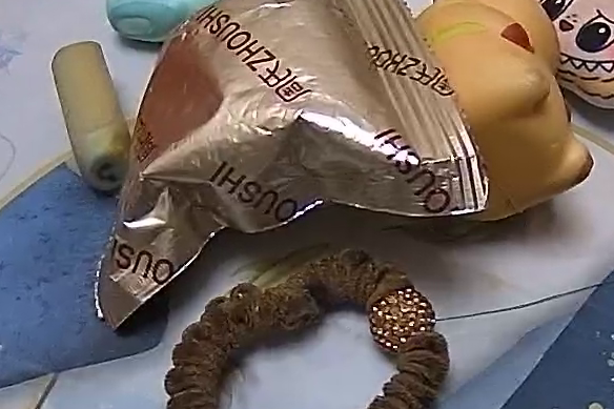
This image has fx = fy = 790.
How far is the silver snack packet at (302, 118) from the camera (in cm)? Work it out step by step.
True span ≈ 7.6 cm
Edges: (128, 175), (442, 74)
Span in pixels = sqrt((442 - 128)^2 + (175 - 74)^2) = 330 px
Distance = focal length * true span / span in pixels = 790 * 7.6 / 330 = 18.2 cm
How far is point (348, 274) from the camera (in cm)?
18.9
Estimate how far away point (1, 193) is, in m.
0.217
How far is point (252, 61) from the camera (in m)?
0.177
